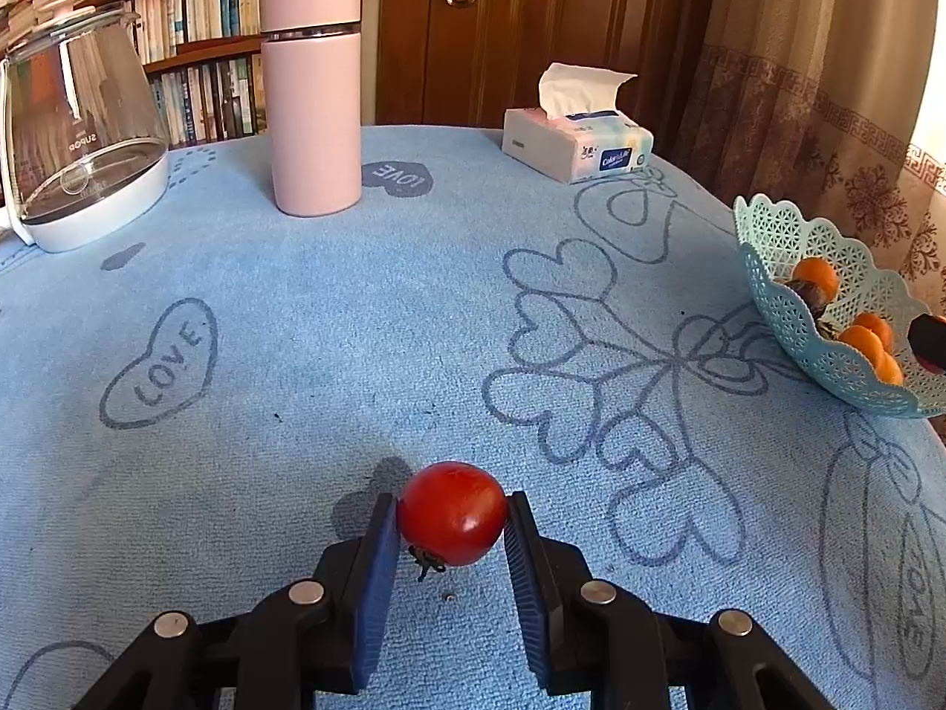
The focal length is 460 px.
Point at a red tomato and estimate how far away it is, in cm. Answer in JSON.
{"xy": [449, 507], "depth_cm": 11.1}
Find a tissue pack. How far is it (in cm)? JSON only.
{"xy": [577, 137], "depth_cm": 33.0}
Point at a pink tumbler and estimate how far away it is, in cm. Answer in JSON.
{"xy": [309, 20], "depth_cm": 18.9}
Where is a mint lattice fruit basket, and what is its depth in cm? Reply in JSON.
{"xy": [776, 239], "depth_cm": 28.5}
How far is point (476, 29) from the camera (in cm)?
87.4
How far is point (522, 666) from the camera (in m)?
0.117
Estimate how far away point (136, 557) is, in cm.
12.4
